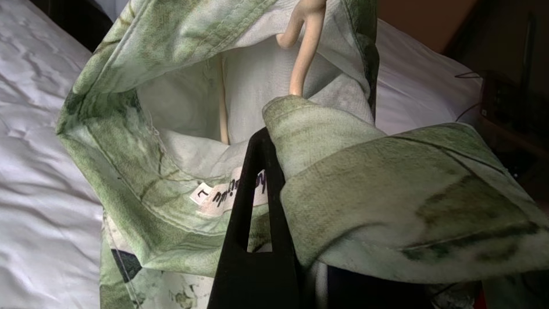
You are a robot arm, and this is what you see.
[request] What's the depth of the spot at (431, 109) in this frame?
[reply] 1127 mm
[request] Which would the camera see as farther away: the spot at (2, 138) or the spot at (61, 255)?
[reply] The spot at (2, 138)
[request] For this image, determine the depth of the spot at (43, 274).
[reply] 391 mm
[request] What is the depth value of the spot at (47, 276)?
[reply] 392 mm
